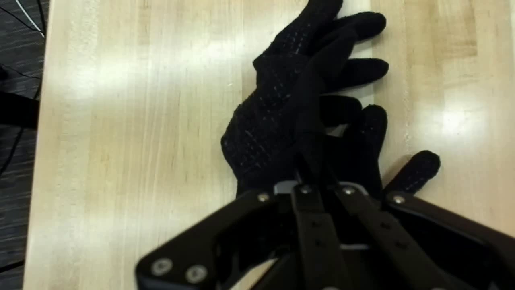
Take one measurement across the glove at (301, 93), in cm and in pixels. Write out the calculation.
Physical size ≈ 16.4 cm
Opposite edges: (237, 191), (354, 15)
Apparent size = √((354 - 237)² + (191 - 15)²) = 211 px
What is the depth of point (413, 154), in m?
0.229
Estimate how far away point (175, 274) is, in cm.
8.0
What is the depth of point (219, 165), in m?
0.243
